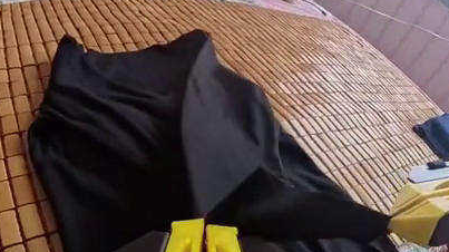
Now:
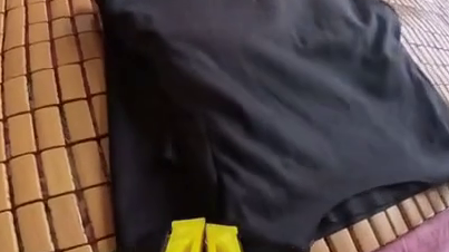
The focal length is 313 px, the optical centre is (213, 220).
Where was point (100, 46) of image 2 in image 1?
[30, 190]
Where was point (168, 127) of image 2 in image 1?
out of view
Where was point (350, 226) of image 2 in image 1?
out of view
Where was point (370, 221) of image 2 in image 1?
out of view
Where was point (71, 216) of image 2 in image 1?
out of view
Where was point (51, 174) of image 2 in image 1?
out of view
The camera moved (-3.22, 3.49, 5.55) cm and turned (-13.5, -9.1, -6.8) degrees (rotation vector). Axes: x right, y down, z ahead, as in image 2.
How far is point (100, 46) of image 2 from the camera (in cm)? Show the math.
In image 1: (30, 190)
Lens distortion: too large to triangulate
Estimated depth ≈ 24.5 cm
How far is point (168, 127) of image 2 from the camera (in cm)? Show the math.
In image 1: out of view, so can't triangulate
Estimated depth ≈ 21.6 cm
